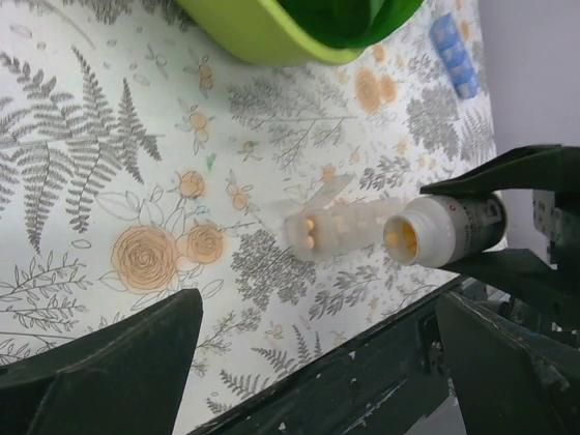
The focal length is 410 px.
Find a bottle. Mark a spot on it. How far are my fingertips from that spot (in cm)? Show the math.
Where the fingertips would meet: at (319, 301), depth ~ 14.9 cm
Bottle: at (438, 230), depth ~ 26.3 cm
Ahead = object depth - fingertip depth = 26.3 - 14.9 = 11.4 cm
Right of the fingertips ~ 7.6 cm
Down from the fingertips ~ -3.2 cm
Total distance = sqrt(ahead**2 + right**2 + down**2) = sqrt(11.4**2 + 7.6**2 + (-3.2)**2) = 14.1 cm
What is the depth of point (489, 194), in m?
0.29
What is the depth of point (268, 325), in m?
0.31
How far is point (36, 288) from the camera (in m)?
0.20
